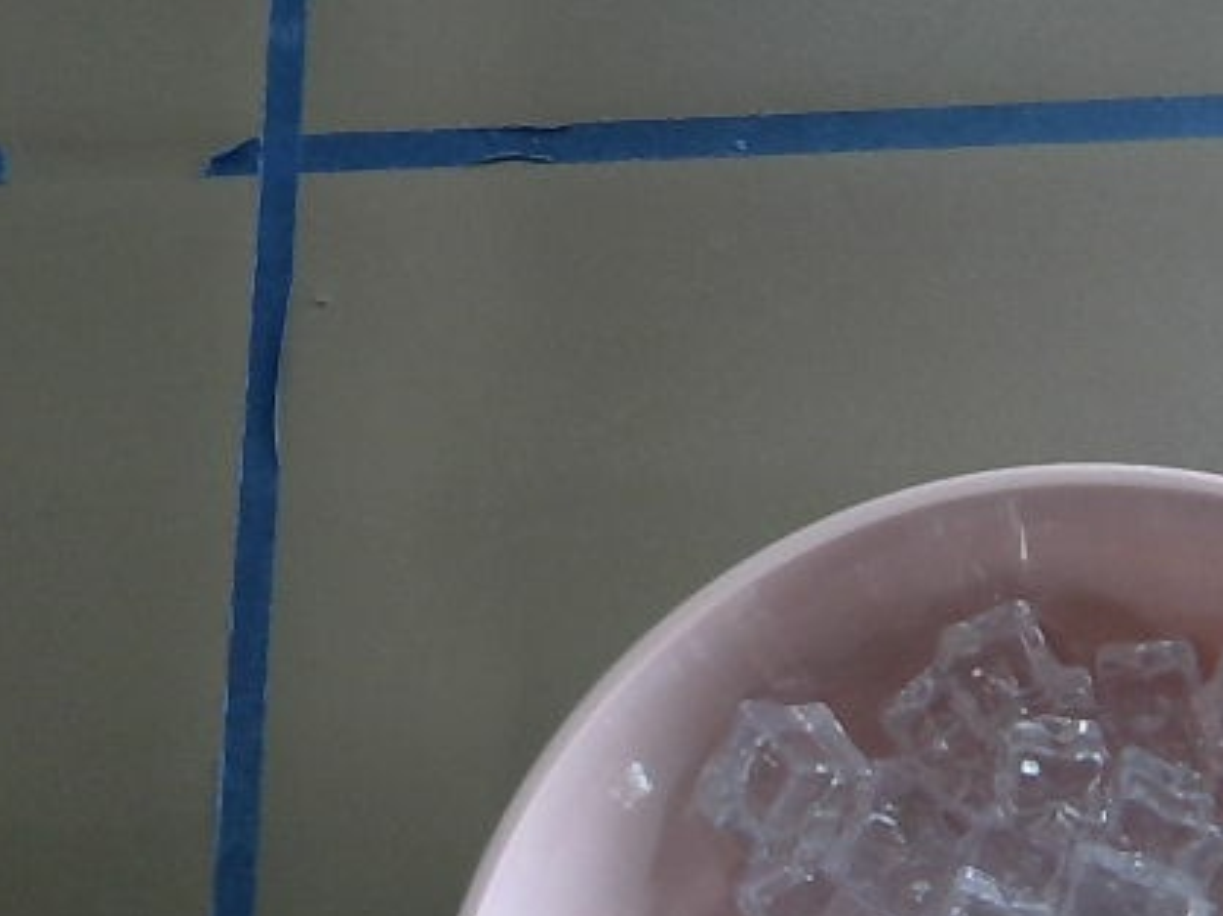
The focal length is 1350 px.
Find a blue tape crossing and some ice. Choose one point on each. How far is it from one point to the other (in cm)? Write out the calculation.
Blue tape crossing: pixel (256, 534), depth ≈ 31.9 cm
Ice: pixel (791, 782), depth ≈ 26.1 cm
Difference in the image plane ≈ 13.2 cm
Depth difference = 31.9 − 26.1 = 5.8 cm
Straight-line distance = √(difference in the image plane² + depth difference²) = √(13.2² + 5.8²) = 14.4 cm
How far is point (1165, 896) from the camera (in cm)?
24.4
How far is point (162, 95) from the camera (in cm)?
34.0
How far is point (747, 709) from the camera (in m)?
0.258
